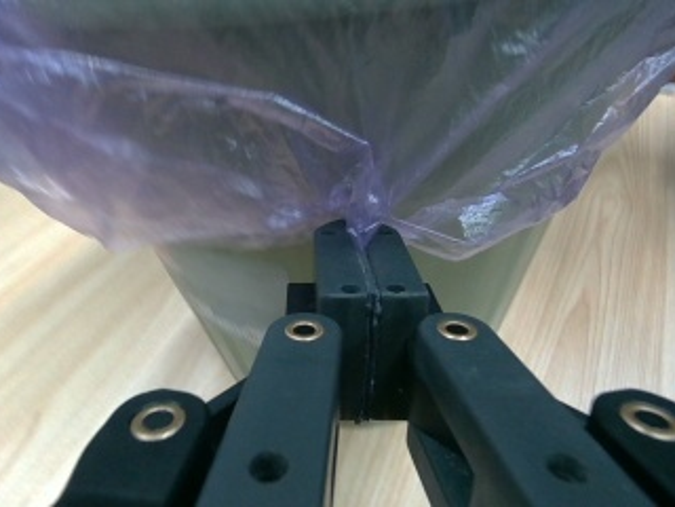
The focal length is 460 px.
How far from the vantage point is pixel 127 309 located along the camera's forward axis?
276mm

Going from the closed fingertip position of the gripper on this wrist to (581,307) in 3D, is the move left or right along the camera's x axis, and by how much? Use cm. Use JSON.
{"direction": "right", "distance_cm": 13.2}

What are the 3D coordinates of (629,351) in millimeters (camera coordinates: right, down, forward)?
(150, 51, 241)

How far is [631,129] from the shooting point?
1.272 ft

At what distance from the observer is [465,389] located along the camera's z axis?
6.3cm

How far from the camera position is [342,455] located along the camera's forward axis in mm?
206

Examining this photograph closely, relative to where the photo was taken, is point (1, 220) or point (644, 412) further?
point (1, 220)

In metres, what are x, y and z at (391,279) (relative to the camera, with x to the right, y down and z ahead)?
(0.010, 0.005, 0.087)

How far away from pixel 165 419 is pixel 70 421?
0.210m

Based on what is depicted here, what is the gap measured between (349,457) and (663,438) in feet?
0.552

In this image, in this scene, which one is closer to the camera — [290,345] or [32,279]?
[290,345]

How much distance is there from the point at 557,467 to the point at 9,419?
0.269m

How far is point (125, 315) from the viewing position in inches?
10.74

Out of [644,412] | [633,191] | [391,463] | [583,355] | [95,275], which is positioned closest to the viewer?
[644,412]

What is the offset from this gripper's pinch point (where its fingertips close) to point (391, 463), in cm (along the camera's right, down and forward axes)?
(1.9, 9.1, 9.1)

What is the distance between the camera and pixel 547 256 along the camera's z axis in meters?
0.294

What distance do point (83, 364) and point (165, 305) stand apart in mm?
55

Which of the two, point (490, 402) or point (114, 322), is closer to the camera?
point (490, 402)

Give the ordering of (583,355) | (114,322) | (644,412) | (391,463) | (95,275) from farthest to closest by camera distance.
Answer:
(95,275), (114,322), (583,355), (391,463), (644,412)

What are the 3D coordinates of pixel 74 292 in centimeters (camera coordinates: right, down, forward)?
(-17.1, 2.5, 28.9)

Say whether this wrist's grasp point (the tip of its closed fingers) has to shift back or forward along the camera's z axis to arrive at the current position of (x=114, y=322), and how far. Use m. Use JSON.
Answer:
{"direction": "forward", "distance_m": 0.158}

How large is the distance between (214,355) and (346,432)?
0.278 ft

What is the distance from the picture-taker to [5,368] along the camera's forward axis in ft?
0.818

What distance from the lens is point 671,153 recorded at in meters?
0.362

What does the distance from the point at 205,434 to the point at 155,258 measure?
27.3 cm

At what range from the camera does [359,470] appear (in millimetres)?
201

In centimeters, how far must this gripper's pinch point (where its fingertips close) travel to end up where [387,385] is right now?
3.3
